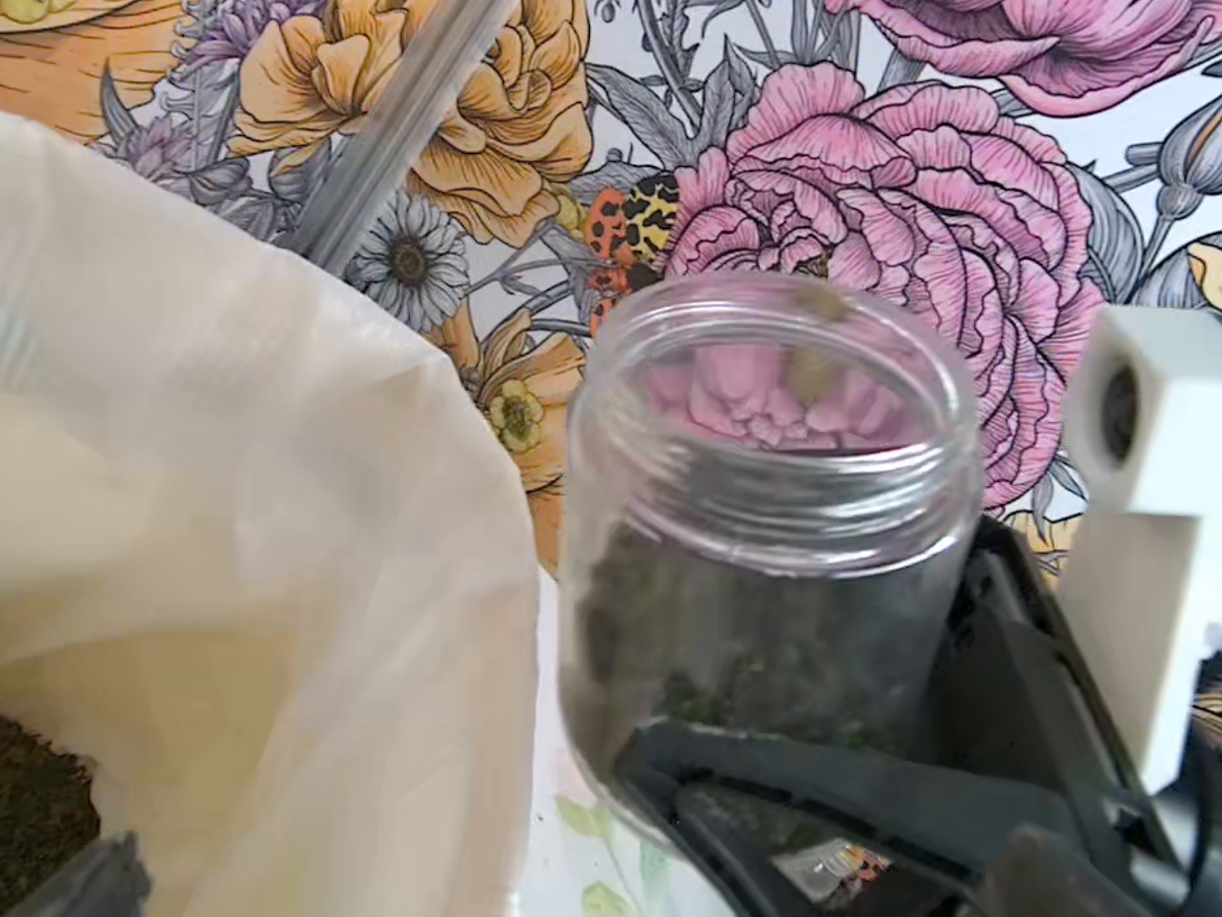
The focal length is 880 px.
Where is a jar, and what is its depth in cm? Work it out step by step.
Position in the image: (717, 555)
Edges: (563, 532), (970, 532)
Size in pixels = 970 - 563 = 407 px
Actual size ≈ 7.8 cm
Distance from the camera = focal length × actual size / size in pixels = 880 × 7.8 / 407 = 16.9 cm
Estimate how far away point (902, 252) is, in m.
0.636
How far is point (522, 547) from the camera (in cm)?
30.2
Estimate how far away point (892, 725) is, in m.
0.177
